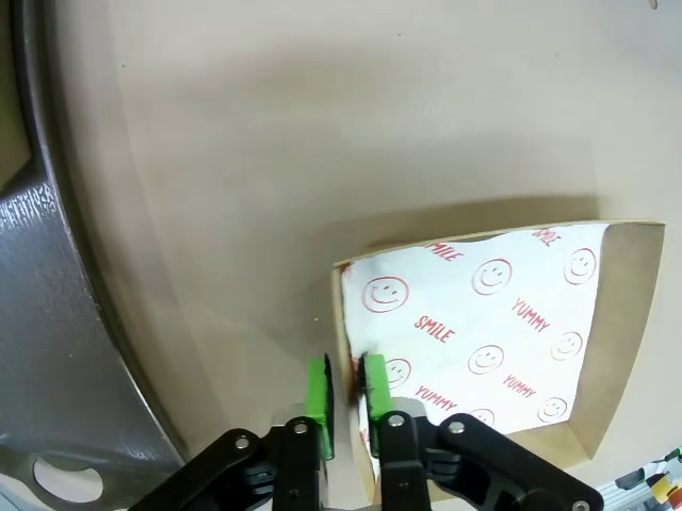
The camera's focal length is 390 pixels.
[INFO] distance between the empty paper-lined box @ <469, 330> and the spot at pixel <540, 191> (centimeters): 6.5
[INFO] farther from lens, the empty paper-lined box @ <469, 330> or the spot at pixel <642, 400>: spot at pixel <642, 400>
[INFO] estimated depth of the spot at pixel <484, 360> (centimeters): 16.1
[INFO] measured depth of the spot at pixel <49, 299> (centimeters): 15.2
